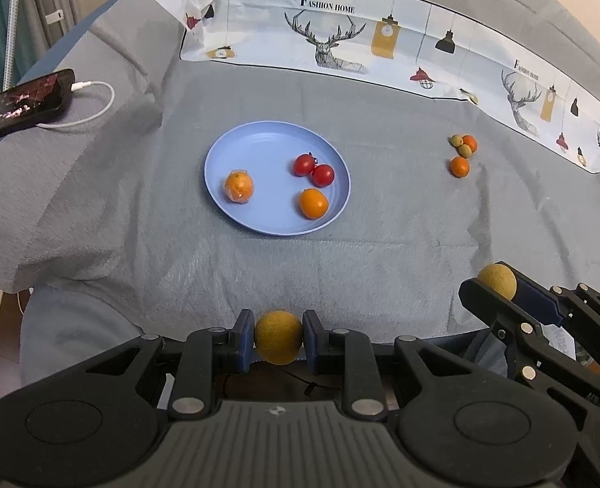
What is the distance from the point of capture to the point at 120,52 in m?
0.284

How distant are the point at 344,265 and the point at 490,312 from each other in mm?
245

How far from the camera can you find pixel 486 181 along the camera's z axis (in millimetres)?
504

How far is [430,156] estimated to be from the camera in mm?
505

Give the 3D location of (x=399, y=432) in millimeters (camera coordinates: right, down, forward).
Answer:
(20, 36, 49)

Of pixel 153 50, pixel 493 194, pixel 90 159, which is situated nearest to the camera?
pixel 90 159

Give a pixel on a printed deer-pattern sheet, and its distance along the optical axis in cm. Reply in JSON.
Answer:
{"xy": [371, 38], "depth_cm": 60.2}

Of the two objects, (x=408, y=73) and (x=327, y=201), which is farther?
(x=408, y=73)

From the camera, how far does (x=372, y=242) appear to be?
0.397m

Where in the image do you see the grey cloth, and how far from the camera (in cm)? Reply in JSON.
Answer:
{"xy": [330, 264], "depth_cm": 37.1}

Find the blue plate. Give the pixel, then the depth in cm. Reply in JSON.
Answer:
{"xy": [256, 141], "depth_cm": 42.5}

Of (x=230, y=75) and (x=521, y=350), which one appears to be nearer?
(x=521, y=350)

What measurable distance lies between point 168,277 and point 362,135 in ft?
1.247

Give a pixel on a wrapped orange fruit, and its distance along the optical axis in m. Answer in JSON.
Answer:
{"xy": [238, 186], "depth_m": 0.352}

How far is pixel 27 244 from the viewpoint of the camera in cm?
17.1

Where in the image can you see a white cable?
(113,95)

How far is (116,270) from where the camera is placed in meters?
0.263

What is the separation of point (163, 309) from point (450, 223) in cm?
42.2

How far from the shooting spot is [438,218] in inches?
17.36

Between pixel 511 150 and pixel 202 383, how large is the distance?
770 mm

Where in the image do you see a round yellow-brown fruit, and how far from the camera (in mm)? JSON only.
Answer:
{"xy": [278, 342], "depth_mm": 126}

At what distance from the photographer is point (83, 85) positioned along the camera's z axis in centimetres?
22.1

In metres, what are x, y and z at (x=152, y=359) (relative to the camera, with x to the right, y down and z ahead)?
(-0.043, 0.034, 0.078)
